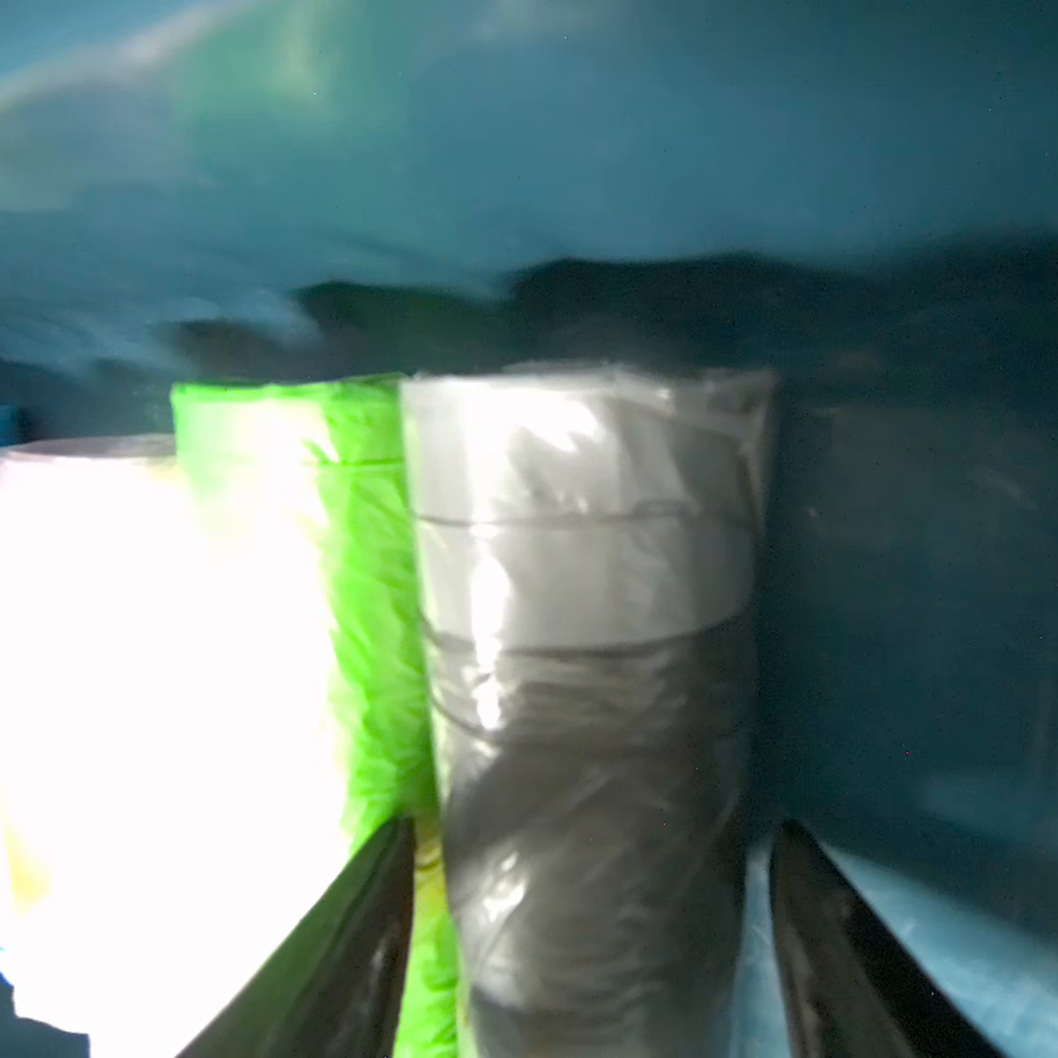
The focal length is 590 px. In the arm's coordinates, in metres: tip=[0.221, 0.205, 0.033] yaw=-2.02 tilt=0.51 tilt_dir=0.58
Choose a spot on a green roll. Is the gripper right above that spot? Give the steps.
Green roll: at (289, 453)
Going straight down, the gripper lands at: (600, 858)
Offset right in the picture ≈ -0.033 m
Offset up in the picture ≈ 0.062 m
Picture right, in the arm's axes = (cos(yaw), sin(yaw)) = (cos(-2.02), sin(-2.02)) = (-0.434, -0.901)
Picture up, in the arm's axes = (-sin(yaw), cos(yaw)) = (0.901, -0.434)
Move = offset right × picture right + offset up × picture up = -0.033 × (-0.434, -0.901) + 0.062 × (0.901, -0.434) = (0.070, 0.003) m
Target = tip + move = (0.221, 0.205) + (0.070, 0.003) = (0.291, 0.208) m
Length of the move = √(0.070² + 0.003²) = 0.070 m
Lined up (within 0.02 m)? 0.070 ≥ 0.02, so no
